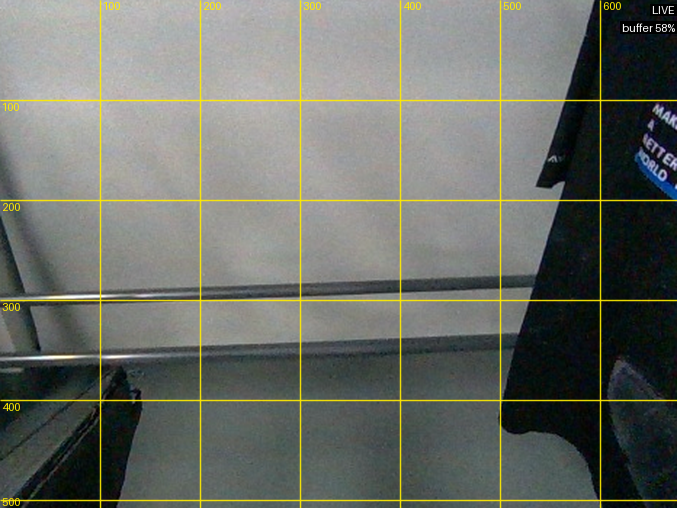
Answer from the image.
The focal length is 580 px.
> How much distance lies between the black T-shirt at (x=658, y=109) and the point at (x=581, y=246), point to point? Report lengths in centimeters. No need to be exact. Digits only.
19
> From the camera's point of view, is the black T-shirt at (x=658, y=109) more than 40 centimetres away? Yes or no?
yes
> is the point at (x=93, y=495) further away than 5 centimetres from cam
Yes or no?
yes
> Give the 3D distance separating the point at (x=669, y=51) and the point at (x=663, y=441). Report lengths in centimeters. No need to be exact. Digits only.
64
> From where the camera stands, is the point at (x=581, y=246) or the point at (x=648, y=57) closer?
point at (x=648, y=57)
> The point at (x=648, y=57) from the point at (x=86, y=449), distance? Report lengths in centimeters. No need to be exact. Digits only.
70
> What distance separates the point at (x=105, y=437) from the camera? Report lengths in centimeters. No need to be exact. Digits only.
8
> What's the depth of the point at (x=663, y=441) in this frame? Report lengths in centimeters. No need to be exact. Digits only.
8
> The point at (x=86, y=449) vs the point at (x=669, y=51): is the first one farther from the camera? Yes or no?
no
